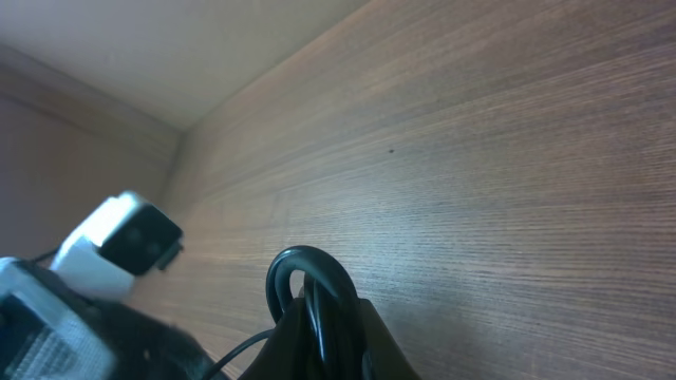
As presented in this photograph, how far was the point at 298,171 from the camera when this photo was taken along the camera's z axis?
458 millimetres

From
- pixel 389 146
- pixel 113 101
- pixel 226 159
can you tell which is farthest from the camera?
pixel 113 101

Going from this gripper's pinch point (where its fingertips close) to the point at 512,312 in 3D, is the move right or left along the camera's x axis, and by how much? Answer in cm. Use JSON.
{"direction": "right", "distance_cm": 11.1}

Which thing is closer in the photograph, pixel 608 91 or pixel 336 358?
pixel 336 358

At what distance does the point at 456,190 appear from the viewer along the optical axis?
27.2 cm

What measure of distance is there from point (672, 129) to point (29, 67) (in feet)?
3.65

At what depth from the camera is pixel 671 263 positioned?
6.64 inches

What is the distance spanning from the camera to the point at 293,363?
0.06 metres

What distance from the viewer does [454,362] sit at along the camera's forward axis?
0.740 ft

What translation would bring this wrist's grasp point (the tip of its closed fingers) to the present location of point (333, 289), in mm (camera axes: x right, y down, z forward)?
(0, -10, -11)

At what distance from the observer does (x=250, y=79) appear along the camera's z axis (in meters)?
0.73

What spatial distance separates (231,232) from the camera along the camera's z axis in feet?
1.75

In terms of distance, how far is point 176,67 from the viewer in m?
0.73

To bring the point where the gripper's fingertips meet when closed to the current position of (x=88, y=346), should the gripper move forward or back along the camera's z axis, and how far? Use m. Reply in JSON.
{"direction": "forward", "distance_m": 0.038}

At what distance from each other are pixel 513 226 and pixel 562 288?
0.05 meters

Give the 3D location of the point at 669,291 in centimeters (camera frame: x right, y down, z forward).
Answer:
(16.3, 5.0, 16.5)

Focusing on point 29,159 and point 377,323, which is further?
point 29,159

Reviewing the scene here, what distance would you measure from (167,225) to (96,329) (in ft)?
0.34

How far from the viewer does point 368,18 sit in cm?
47.2

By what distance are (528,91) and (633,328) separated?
0.554 feet

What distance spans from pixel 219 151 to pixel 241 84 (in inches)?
6.16

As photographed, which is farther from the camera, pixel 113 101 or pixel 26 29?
pixel 113 101

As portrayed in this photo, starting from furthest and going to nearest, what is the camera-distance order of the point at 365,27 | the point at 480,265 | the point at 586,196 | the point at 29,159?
the point at 29,159 → the point at 365,27 → the point at 480,265 → the point at 586,196

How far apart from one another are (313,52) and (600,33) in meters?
0.41

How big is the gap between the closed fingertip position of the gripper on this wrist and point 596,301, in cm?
17.0

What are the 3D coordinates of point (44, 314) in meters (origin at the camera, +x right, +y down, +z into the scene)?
(-0.122, 0.053, 0.143)

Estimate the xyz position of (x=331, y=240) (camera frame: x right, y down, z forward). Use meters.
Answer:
(-0.004, 0.053, 0.359)
